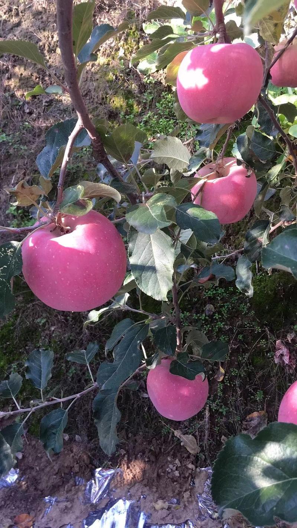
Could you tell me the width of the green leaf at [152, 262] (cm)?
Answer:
3.9
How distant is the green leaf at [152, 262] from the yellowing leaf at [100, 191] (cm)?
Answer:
7.7
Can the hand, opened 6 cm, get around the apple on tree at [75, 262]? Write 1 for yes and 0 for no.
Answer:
0
